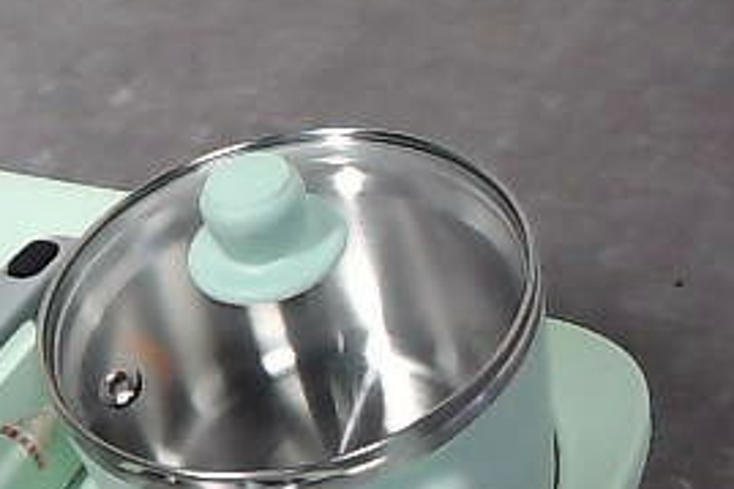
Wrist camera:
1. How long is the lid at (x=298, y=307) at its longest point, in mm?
I'd guess 153 mm.
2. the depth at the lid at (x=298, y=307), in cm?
Approximately 37.0 cm.
